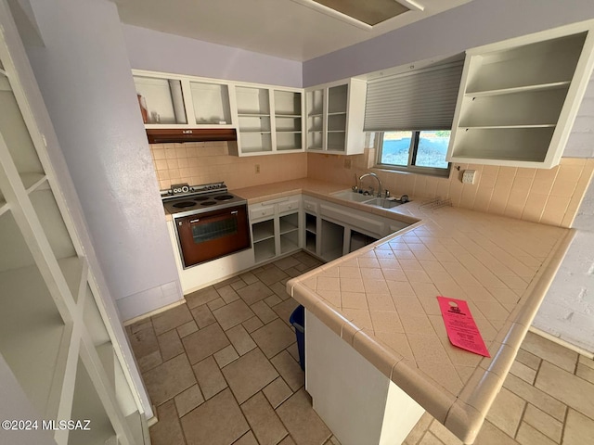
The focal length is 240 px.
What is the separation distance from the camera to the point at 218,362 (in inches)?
68.7

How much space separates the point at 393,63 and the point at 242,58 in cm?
153

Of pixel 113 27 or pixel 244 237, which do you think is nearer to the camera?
pixel 113 27

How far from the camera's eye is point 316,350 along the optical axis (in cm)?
122

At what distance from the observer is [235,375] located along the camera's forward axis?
1.65 m

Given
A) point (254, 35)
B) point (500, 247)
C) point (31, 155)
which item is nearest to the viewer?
point (31, 155)

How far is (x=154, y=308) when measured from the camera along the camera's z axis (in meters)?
2.23

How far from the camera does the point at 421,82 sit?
83.9 inches

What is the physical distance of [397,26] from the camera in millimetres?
2002

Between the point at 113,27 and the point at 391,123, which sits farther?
the point at 391,123

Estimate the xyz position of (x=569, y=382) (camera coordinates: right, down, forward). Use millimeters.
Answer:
(1805, 1061, 1569)

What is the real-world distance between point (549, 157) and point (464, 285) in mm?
1127

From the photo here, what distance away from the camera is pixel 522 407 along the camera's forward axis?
1.44 metres

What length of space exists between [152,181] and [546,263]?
261 centimetres

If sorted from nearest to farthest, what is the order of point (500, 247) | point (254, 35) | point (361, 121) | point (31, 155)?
point (31, 155) → point (500, 247) → point (254, 35) → point (361, 121)

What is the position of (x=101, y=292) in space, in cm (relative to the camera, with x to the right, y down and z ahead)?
(-87, 31, 106)

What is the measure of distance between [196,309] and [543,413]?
2.60m

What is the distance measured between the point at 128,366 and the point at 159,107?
217cm

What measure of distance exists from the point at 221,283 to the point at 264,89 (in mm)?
2300

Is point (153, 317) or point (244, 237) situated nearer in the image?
point (153, 317)

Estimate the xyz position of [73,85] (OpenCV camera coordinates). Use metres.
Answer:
(-1.44, -0.88, 1.52)

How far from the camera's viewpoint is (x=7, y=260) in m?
0.70

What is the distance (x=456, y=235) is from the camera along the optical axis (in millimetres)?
1561
